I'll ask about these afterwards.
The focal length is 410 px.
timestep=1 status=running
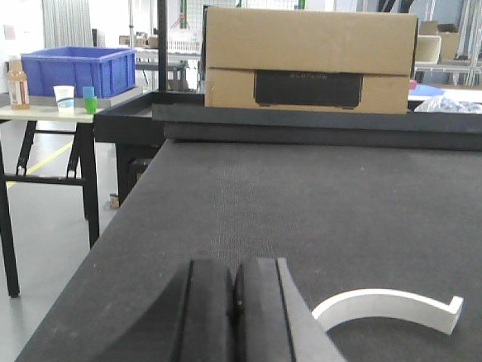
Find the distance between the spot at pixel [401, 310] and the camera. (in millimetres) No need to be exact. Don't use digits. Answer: three hundred sixty-nine millimetres
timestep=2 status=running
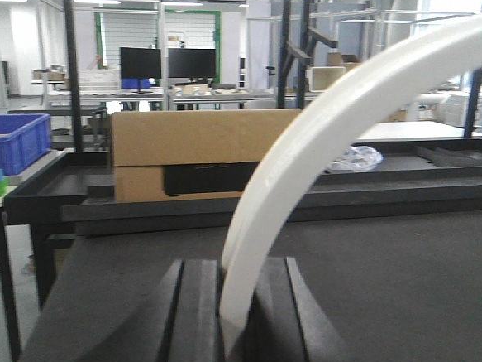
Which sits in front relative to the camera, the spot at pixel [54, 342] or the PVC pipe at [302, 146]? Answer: the PVC pipe at [302, 146]
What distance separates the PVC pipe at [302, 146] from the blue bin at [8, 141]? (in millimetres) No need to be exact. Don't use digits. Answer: one thousand five hundred twenty millimetres
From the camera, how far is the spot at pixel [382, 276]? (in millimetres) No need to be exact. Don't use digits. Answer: eight hundred ten millimetres
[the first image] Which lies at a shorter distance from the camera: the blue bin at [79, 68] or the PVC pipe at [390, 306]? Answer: the PVC pipe
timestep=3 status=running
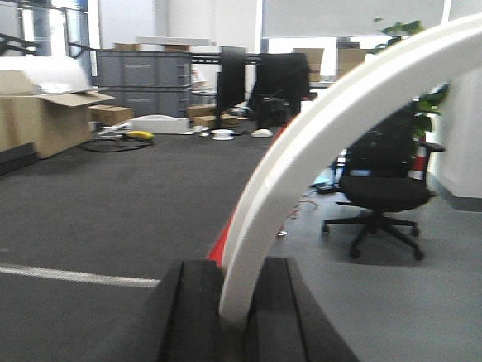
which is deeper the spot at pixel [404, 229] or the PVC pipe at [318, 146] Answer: the spot at pixel [404, 229]
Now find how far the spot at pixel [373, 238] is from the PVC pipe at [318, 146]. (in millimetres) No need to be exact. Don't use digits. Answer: two thousand six hundred fifty-four millimetres
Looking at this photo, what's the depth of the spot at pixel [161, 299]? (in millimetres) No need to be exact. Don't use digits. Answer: ninety-seven millimetres
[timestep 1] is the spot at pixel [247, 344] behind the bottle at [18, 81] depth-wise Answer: no
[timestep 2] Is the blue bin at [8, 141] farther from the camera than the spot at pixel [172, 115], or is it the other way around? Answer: the blue bin at [8, 141]
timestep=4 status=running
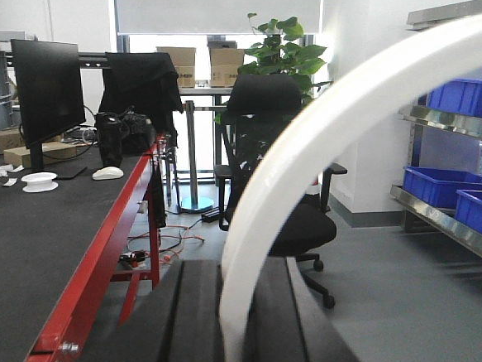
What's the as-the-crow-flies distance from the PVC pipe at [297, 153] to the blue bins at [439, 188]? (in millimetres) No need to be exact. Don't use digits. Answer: two thousand four hundred four millimetres
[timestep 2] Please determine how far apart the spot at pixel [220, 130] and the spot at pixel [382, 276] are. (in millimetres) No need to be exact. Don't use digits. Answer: four hundred sixty-two millimetres
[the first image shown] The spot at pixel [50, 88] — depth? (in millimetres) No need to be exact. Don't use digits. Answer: one thousand four hundred twenty-five millimetres
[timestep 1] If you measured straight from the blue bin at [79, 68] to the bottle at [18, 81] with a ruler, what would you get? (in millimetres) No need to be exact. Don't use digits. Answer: one hundred ninety-eight millimetres
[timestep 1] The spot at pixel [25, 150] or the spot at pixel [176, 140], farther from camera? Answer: the spot at pixel [25, 150]
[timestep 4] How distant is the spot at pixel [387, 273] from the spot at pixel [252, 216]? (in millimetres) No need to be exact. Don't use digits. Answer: two thousand three hundred sixty-eight millimetres
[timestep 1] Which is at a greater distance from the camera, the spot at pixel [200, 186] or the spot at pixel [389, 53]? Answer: the spot at pixel [389, 53]
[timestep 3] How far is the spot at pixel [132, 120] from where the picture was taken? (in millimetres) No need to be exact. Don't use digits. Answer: two thousand one hundred nine millimetres
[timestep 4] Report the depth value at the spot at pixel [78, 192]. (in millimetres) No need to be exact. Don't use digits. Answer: one thousand two hundred forty-three millimetres
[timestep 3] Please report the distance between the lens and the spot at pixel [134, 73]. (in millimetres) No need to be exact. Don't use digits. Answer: two thousand four hundred thirty-one millimetres
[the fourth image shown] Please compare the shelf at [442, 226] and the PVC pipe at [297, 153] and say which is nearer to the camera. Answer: the PVC pipe
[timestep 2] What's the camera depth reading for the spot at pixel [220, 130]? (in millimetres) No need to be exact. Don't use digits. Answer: nine hundred sixty-three millimetres
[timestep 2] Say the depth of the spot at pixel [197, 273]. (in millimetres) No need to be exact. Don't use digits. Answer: ninety-six millimetres
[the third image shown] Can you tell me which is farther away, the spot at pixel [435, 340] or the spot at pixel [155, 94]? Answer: the spot at pixel [155, 94]
